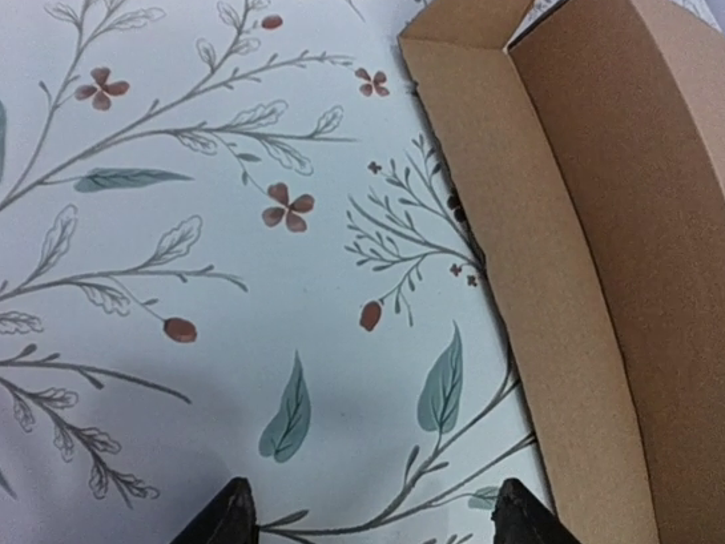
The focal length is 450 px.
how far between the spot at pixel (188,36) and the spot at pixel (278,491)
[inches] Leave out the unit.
5.0
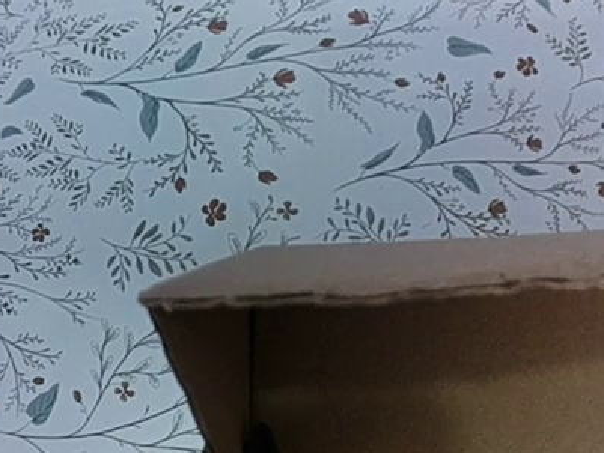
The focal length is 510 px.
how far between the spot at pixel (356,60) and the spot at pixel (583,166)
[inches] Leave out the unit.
6.7
